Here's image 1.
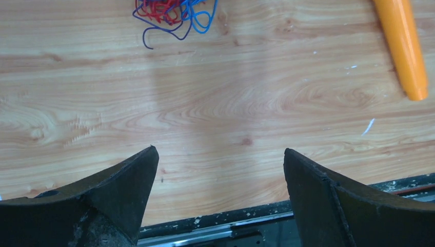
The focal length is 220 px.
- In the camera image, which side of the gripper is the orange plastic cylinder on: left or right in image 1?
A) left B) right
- B
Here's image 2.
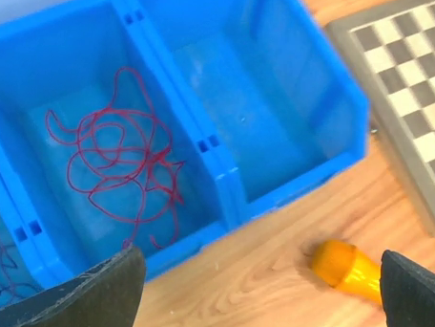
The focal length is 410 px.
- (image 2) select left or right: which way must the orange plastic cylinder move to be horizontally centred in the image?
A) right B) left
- B
